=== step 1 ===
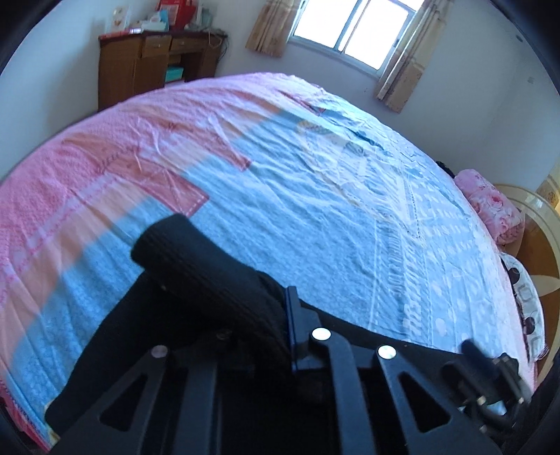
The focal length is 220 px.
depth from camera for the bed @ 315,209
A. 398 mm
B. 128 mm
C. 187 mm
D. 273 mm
D.
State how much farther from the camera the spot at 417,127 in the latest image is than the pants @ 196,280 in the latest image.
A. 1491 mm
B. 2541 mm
A.
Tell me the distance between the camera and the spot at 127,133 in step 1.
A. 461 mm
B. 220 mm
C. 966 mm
B.
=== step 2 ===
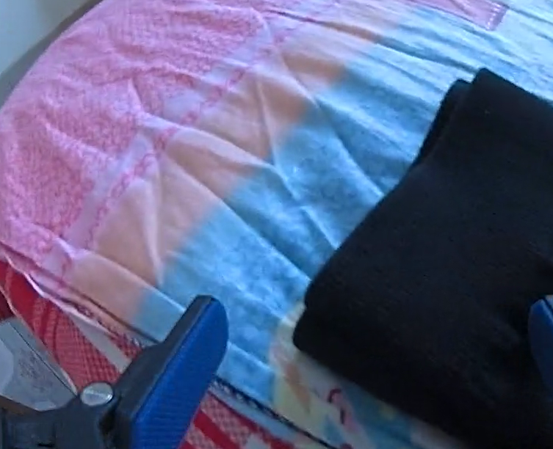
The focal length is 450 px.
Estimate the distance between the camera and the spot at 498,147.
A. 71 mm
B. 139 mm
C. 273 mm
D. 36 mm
B.
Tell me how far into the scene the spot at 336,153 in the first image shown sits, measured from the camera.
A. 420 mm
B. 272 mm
A.
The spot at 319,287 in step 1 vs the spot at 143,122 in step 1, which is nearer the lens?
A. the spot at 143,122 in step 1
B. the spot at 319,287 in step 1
B.
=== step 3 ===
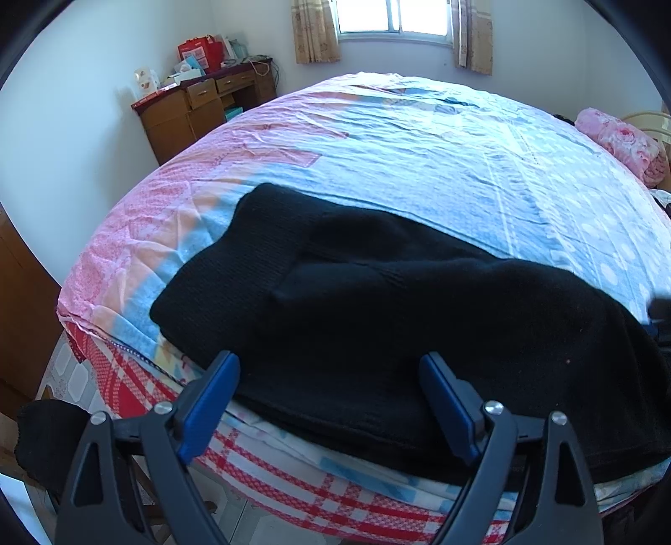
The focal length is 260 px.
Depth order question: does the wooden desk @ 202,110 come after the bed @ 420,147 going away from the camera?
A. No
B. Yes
B.
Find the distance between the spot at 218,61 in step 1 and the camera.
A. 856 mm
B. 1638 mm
B.
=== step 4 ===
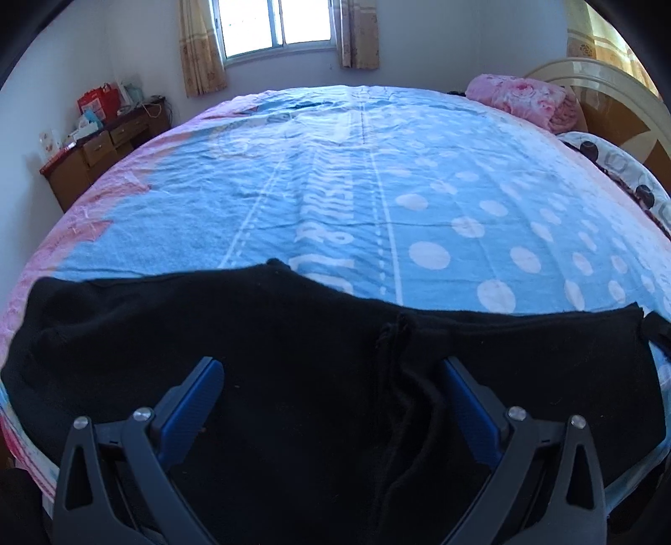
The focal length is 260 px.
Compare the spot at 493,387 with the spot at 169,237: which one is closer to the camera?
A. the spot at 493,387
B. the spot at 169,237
A.
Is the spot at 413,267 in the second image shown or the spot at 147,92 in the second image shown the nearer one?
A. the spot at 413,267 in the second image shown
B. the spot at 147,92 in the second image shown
A.
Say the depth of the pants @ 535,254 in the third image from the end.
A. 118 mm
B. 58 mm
A.
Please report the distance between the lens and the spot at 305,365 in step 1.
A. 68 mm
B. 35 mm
A.
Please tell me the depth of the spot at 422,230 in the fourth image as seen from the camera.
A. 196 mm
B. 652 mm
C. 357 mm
A.
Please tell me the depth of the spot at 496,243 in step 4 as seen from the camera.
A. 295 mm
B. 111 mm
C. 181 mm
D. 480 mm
C.
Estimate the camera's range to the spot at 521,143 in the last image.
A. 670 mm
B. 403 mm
B.
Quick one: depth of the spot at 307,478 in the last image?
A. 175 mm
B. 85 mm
B.
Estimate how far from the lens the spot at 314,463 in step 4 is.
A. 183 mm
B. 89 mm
B.
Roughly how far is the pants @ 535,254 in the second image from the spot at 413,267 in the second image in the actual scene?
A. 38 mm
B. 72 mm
A.
